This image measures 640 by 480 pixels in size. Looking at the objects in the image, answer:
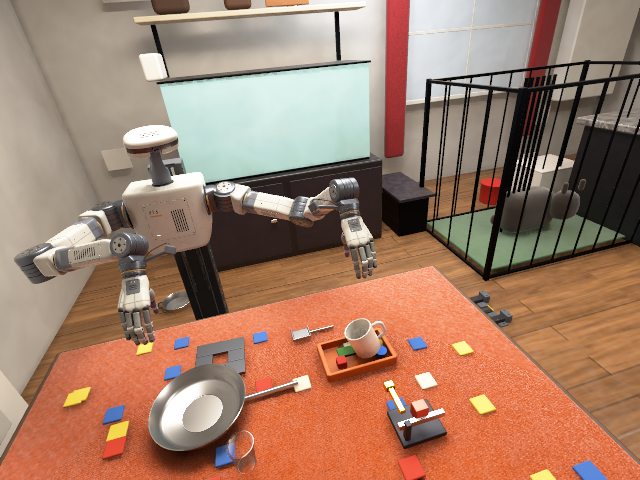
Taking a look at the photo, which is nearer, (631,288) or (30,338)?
(30,338)

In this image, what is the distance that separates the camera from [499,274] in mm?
2576

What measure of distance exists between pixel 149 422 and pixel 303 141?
2.209 m

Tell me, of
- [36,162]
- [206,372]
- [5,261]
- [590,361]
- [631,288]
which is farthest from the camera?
[36,162]

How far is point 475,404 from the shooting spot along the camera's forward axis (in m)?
0.914

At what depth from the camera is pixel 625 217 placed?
2.840 m

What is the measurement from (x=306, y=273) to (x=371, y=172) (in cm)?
102.5

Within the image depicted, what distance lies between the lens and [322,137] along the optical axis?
270.3 cm

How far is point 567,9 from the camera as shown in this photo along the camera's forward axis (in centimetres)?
379.0

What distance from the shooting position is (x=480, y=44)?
372.5 cm

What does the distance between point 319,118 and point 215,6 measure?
157.4 cm

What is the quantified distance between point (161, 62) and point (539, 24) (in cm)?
392.7

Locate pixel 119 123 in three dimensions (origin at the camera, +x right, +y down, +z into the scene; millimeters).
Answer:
(-1955, -1136, 3293)

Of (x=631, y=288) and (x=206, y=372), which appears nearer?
(x=206, y=372)

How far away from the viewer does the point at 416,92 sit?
378.5cm

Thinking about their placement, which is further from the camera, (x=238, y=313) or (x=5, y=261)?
(x=5, y=261)

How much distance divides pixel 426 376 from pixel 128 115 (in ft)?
11.620

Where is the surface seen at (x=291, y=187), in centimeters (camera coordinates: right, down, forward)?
(-23.3, -43.0, 276.6)

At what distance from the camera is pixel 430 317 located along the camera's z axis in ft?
4.016

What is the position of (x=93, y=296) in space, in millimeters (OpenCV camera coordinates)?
(-1882, 470, 2807)

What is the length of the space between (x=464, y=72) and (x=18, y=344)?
15.248 feet

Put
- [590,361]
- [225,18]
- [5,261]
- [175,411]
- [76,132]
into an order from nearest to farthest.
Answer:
[175,411] < [590,361] < [5,261] < [225,18] < [76,132]

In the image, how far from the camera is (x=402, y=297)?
1332mm
